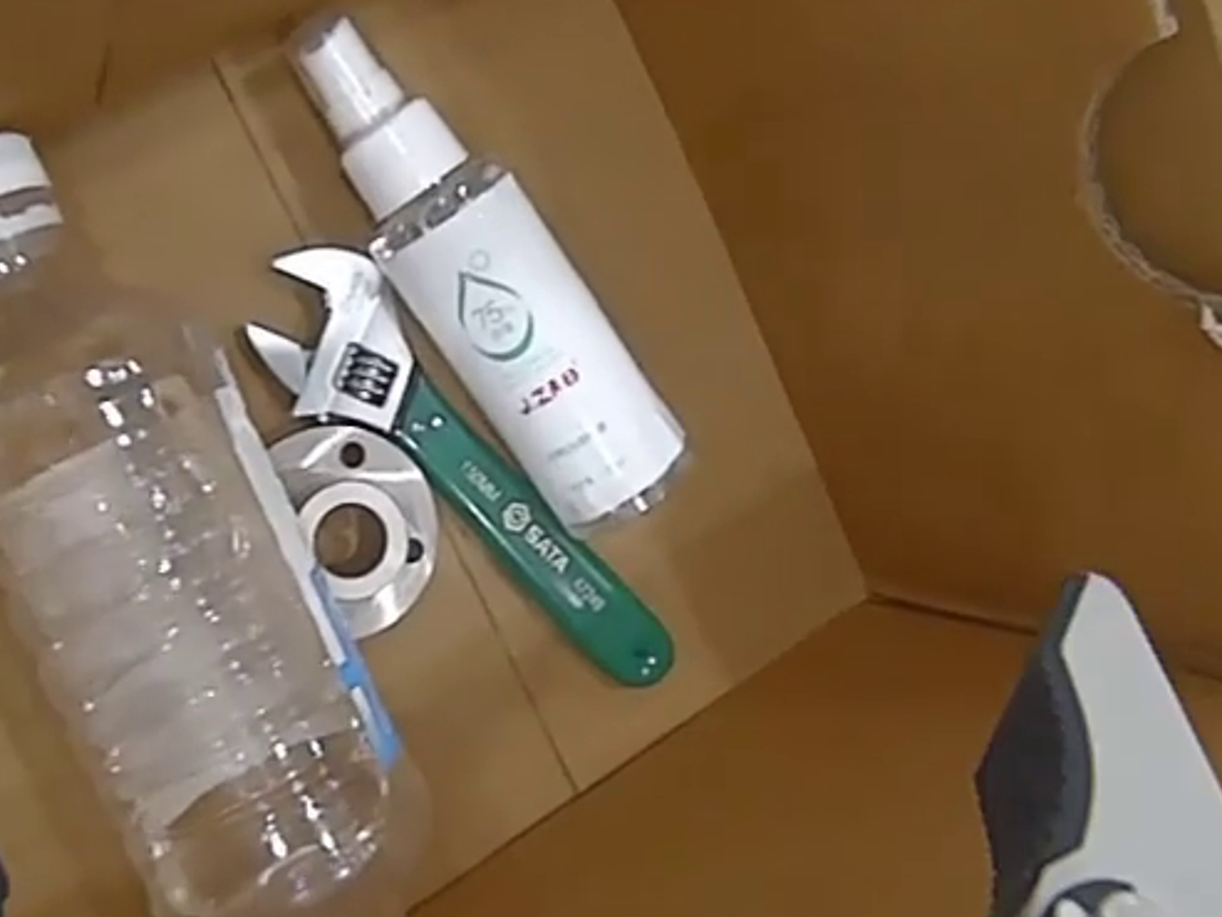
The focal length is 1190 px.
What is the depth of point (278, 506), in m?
0.26
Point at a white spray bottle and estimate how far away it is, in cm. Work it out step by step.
Location: (489, 286)
Edges: (315, 26), (639, 512)
Size in the image = √((639 − 315)² + (512 − 26)²) = 584 px
True size ≈ 13.4 cm
Distance from the camera = focal length × true size / size in the image = 1190 × 13.4 / 584 = 27.3 cm
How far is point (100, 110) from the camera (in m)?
0.26
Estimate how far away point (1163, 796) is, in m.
0.09
